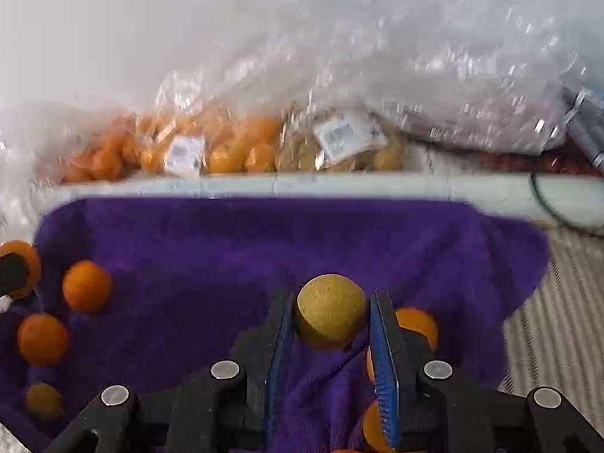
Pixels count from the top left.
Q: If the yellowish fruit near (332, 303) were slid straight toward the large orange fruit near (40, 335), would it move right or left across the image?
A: left
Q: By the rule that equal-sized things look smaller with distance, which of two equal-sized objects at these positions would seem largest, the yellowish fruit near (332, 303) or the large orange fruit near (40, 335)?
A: the yellowish fruit
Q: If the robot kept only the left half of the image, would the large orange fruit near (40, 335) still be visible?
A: yes
